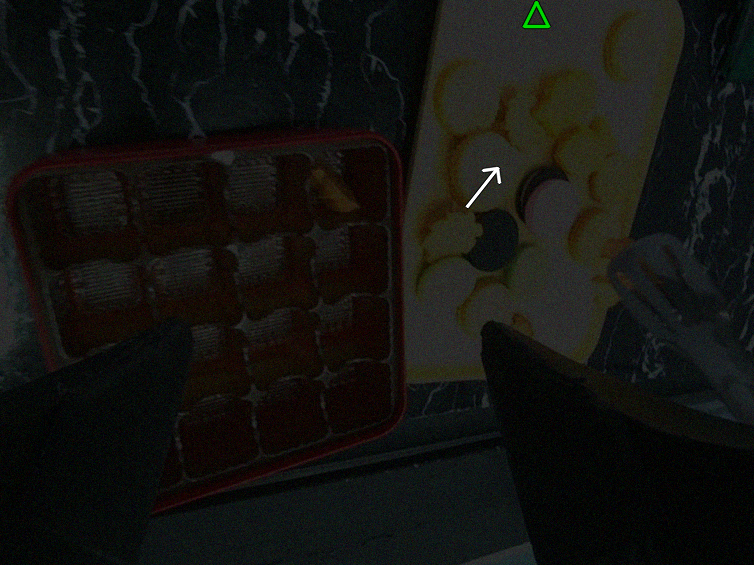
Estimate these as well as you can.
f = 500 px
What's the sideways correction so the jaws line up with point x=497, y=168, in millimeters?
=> 102 to the right
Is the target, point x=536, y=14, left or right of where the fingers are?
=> right
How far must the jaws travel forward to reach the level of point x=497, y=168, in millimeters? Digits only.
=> 180
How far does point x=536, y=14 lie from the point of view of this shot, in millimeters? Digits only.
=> 338
